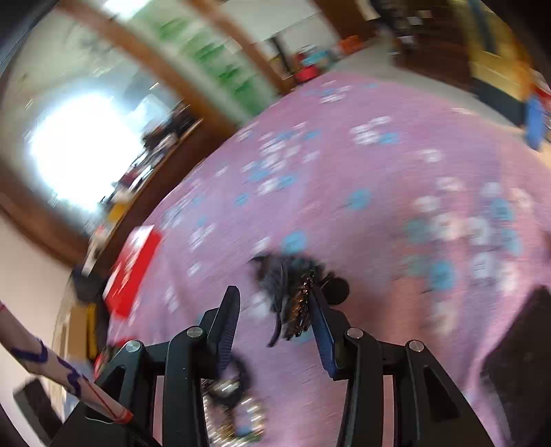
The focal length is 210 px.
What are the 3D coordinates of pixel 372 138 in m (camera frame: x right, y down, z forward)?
(0.119, -0.118, 0.211)

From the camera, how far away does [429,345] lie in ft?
0.304

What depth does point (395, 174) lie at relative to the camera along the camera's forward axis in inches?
6.69

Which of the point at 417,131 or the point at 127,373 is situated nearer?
the point at 127,373

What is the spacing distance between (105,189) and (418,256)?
1.133 meters

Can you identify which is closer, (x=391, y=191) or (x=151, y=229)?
(x=391, y=191)

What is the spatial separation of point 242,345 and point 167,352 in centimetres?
13.4

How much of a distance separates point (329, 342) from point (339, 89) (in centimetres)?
42.4

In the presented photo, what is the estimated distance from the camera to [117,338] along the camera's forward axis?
391 mm

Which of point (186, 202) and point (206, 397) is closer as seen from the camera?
point (206, 397)

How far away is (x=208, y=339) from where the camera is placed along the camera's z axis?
7.5cm

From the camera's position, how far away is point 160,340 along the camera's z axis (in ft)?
0.882

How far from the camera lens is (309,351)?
14.3cm

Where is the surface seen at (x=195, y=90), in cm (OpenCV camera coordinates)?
(-25.0, -47.8, 53.1)

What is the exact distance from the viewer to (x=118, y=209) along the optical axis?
0.716 m

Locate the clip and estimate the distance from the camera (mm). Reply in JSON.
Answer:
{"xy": [286, 274], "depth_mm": 166}

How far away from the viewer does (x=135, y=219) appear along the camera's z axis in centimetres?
74.9

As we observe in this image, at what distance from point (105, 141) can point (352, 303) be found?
1.056 m
